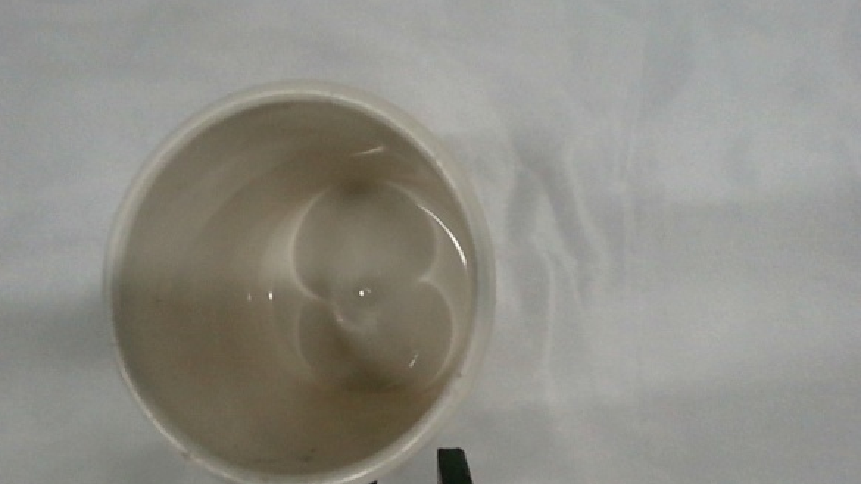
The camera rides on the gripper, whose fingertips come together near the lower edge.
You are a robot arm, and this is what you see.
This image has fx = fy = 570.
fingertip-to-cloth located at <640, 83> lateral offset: 9.8 cm right
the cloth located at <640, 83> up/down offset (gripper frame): 12.1 cm up
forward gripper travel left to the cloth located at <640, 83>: 4.8 cm
